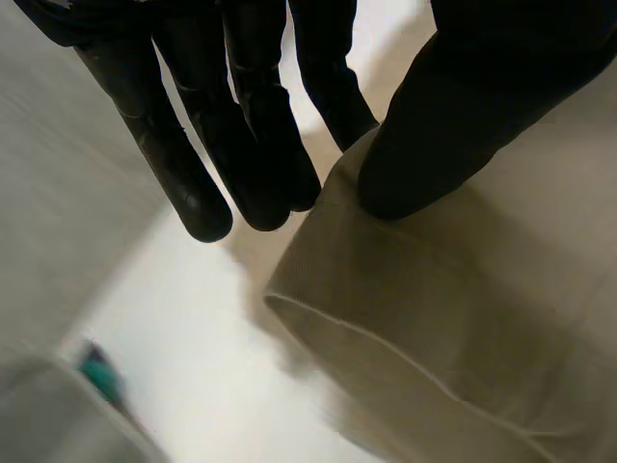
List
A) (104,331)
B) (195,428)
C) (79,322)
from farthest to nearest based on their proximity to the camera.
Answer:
(79,322) → (104,331) → (195,428)

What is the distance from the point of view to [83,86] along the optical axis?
646 millimetres

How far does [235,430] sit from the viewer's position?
27.7 centimetres

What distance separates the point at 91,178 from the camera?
66.5 cm

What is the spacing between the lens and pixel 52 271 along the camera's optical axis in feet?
2.10

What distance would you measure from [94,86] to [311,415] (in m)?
0.67

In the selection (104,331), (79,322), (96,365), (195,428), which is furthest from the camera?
(79,322)

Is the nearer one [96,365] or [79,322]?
[96,365]

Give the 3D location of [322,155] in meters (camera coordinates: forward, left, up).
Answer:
(0.441, -0.015, 0.092)

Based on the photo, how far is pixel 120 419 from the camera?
1.106 ft

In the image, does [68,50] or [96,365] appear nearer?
[96,365]

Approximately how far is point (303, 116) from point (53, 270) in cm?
49.7

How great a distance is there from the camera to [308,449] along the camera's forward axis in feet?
0.78

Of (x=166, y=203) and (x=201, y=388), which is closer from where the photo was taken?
(x=201, y=388)

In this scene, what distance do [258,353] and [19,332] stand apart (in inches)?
21.24

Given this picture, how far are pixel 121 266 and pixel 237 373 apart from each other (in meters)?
0.49

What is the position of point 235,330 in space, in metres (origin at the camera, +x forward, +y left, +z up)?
(0.349, 0.068, -0.088)

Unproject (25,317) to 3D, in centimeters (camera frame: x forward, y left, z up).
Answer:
(62.3, 47.2, -13.8)

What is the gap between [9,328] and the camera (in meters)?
0.61

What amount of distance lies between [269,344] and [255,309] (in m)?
0.05

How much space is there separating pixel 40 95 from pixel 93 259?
0.28 meters

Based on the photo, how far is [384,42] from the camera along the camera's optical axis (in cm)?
51.4

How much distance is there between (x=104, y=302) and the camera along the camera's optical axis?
0.64m
